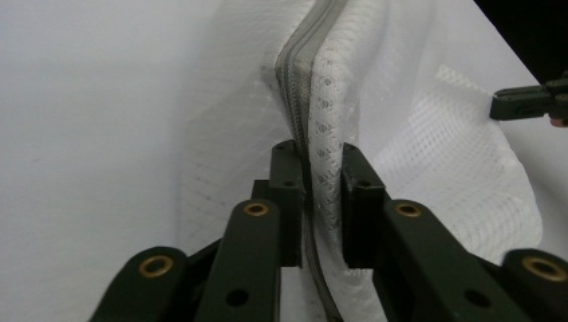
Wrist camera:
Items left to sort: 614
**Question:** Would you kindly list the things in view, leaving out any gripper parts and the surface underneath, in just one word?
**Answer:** Bag

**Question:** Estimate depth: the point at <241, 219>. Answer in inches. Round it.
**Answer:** 3 inches

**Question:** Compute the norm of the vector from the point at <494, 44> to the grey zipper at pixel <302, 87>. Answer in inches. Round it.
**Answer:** 21 inches

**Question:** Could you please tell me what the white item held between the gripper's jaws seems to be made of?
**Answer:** White mesh fabric

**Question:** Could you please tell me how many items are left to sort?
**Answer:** 614 items

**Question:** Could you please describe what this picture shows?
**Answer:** A black gripper is pinching a white mesh item along its grey zip over a pale surface, while part of another black gripper reaches in from the right.

